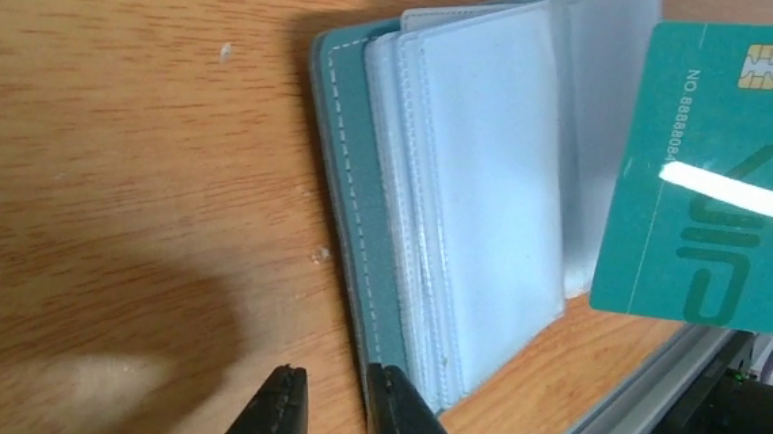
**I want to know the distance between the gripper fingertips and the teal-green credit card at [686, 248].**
around 11.3 cm

